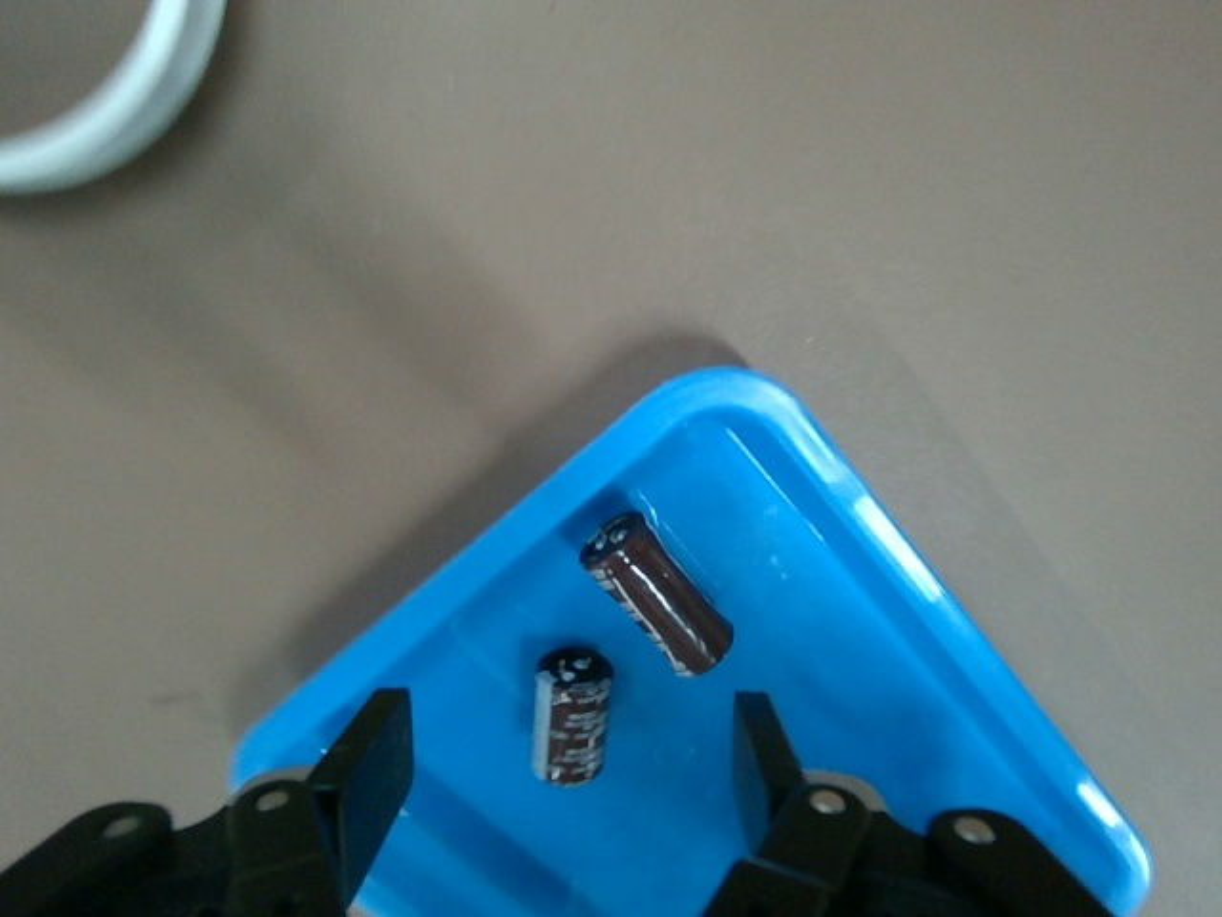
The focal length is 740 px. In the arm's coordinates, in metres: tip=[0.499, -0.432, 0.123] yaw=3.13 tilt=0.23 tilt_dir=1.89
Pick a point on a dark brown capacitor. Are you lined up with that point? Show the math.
Dark brown capacitor: pixel (625, 554)
Spot straight below the gripper: (564, 532)
Gap right in the image: about 0.021 m
Gap up in the image: about 0.000 m
Image right, in the arm's axes = (cos(yaw), sin(yaw)) = (cos(3.13), sin(3.13)) = (-1.000, 0.012)
Image up, in the arm's axes = (-sin(yaw), cos(yaw)) = (-0.012, -1.000)
Move = gap right * image right + gap up * image up = 0.021 * (-1.000, 0.012) + 0.000 * (-0.012, -1.000) = (-0.021, 0.000) m
Target = tip + move = (0.499, -0.432) + (-0.021, 0.000) = (0.478, -0.432) m
Distance to move = sqrt((-0.021)^2 + 0.000^2) = 0.021 m
Lined up (within 0.02 m)? 0.021 >= 0.02, so no
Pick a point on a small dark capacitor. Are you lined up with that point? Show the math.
Small dark capacitor: pixel (575, 677)
Spot straight below the gripper: (564, 532)
Gap right in the image: about 0.002 m
Gap up in the image: about -0.053 m
Image right, in the arm's axes = (cos(yaw), sin(yaw)) = (cos(3.13), sin(3.13)) = (-1.000, 0.012)
Image up, in the arm's axes = (-sin(yaw), cos(yaw)) = (-0.012, -1.000)
Move = gap right * image right + gap up * image up = 0.002 * (-1.000, 0.012) + (-0.053) * (-0.012, -1.000) = (-0.001, 0.053) m
Target = tip + move = (0.499, -0.432) + (-0.001, 0.053) = (0.498, -0.379) m
Distance to move = sqrt((-0.001)^2 + 0.053^2) = 0.053 m
Lined up (within 0.02 m)? 0.053 >= 0.02, so no
